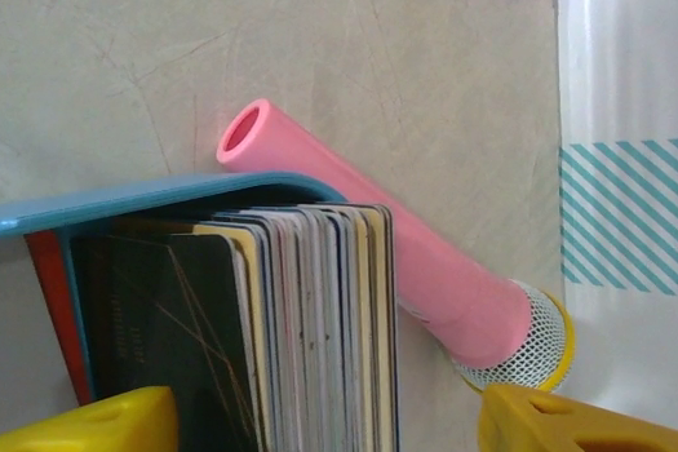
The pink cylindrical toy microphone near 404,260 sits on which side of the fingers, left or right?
Right

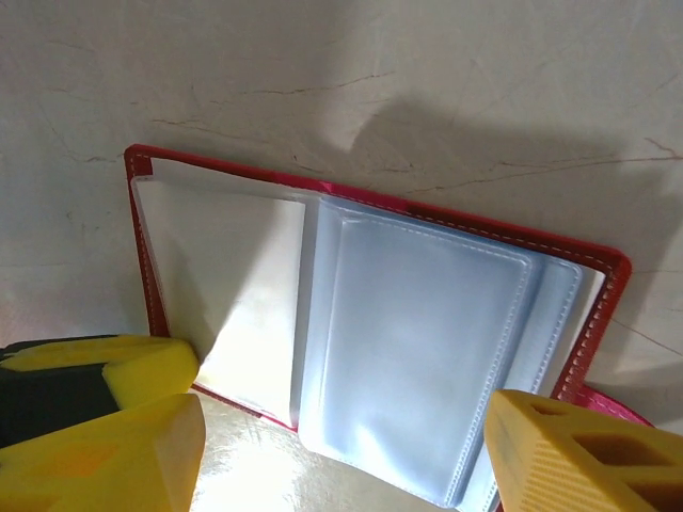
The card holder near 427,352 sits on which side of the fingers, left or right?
Right

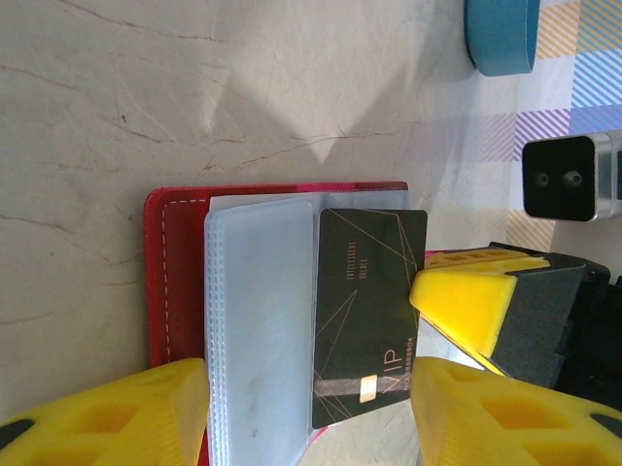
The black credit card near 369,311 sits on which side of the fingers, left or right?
Right

